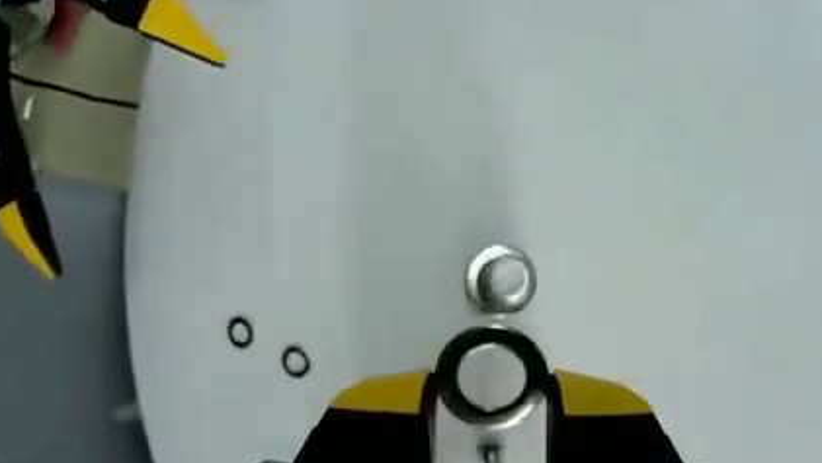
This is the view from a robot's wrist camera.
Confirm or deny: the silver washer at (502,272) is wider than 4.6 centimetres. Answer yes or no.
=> no
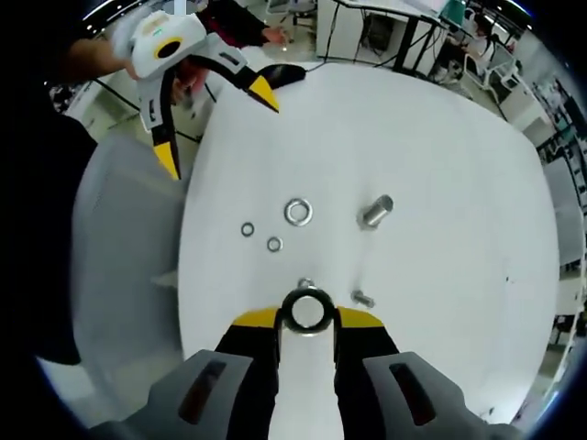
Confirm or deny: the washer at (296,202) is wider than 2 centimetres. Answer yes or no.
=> yes
